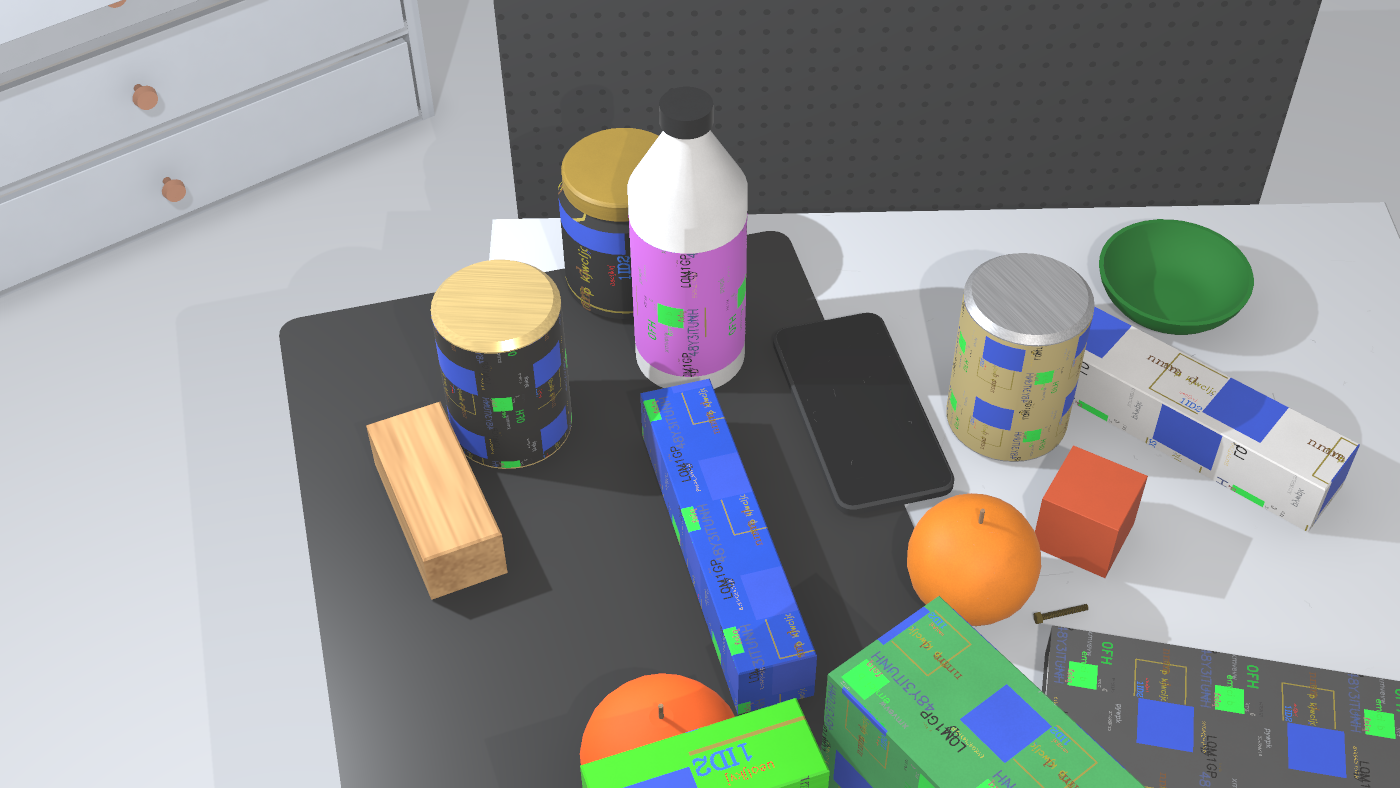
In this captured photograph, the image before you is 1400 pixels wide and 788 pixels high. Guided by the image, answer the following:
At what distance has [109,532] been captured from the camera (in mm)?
1808

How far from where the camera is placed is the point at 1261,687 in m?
0.911

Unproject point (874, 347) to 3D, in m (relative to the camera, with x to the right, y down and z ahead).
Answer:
(0.110, -0.029, 1.102)

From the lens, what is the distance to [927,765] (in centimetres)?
66.7

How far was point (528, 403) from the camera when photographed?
1.006 metres

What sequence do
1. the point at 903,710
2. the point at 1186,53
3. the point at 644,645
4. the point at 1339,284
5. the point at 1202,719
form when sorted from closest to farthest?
the point at 903,710 → the point at 1202,719 → the point at 644,645 → the point at 1339,284 → the point at 1186,53

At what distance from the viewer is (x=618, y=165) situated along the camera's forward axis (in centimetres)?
107.9

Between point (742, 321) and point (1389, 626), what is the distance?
0.411 metres

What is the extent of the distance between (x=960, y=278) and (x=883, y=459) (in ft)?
0.576

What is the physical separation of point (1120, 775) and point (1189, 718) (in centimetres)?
25.4

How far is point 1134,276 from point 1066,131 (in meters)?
0.320

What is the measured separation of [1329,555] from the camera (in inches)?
39.51

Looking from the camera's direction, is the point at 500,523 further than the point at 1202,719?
Yes

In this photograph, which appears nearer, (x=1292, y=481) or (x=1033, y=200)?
(x=1292, y=481)

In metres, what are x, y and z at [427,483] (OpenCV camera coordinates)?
(-0.155, 0.051, 0.992)

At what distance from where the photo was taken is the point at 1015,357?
0.980 meters

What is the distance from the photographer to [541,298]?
990 mm
